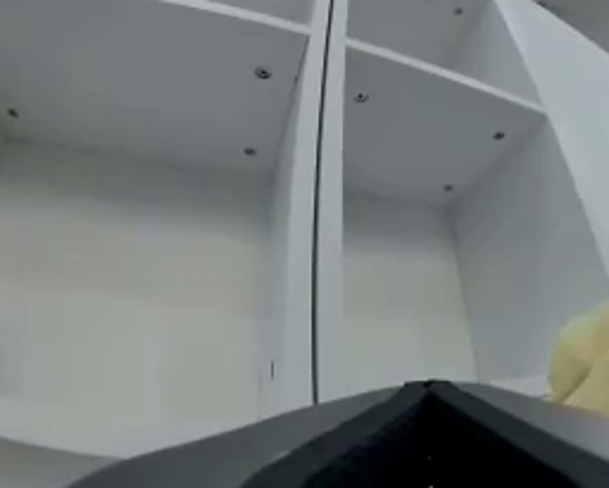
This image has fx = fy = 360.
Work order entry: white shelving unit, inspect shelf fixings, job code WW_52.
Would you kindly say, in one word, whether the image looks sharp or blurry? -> Blurry
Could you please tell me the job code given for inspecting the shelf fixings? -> The job code is WW_52.
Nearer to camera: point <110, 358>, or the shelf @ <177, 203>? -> point <110, 358>
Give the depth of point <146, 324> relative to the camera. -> approximately 41.1 centimeters
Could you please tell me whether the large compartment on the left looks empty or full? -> The visible part of the left compartment looks empty.
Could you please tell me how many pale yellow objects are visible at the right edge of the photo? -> There is one pale yellow object at the right edge.
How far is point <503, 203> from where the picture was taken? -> approximately 41.8 centimeters
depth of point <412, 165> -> approximately 45.5 centimeters
